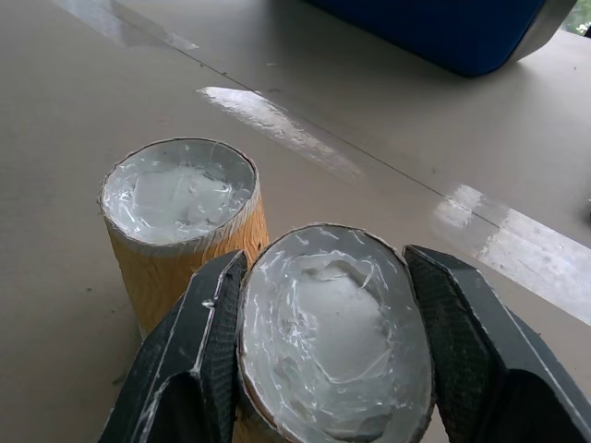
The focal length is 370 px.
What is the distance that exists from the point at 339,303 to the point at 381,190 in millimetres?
167

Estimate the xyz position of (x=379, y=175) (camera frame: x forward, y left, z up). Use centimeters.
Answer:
(25.5, -6.2, 3.2)

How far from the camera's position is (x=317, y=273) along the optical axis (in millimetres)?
97

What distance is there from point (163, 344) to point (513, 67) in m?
0.443

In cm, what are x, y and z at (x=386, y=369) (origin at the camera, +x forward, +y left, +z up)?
(8.0, -2.1, -3.2)

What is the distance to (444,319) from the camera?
0.076m

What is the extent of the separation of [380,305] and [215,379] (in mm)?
45

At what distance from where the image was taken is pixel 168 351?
63 millimetres

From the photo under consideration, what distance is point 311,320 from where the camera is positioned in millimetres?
88

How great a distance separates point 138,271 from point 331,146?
7.31 inches

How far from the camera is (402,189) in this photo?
0.810ft

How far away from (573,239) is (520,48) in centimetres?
21.6

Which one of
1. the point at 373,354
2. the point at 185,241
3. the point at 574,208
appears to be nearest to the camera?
the point at 373,354

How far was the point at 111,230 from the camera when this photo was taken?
11.9cm

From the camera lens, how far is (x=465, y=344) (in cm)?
6.6

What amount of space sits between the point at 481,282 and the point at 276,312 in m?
0.046

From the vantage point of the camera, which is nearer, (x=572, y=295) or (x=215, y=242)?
(x=215, y=242)

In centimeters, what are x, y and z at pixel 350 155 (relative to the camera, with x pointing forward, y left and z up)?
(26.7, -4.3, 4.9)

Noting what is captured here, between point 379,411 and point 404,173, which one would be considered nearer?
point 379,411

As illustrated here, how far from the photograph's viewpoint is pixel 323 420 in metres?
0.072

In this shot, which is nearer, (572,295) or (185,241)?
(185,241)

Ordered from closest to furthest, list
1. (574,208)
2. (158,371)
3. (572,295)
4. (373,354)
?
(158,371) → (373,354) → (572,295) → (574,208)

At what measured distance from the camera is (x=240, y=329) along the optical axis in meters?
0.083
